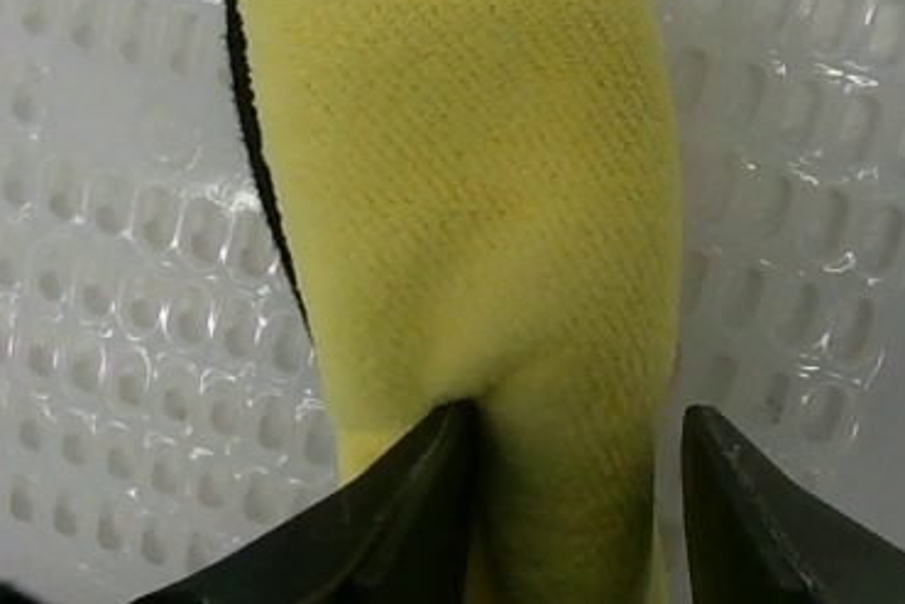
hmm, the yellow towel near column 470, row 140... left of my hand or right?
Relative to my fingers, the yellow towel is on my left.
What distance is the yellow towel from the camera at? A rough figure will do.
Judging by eye, the yellow towel is 122 millimetres from the camera.
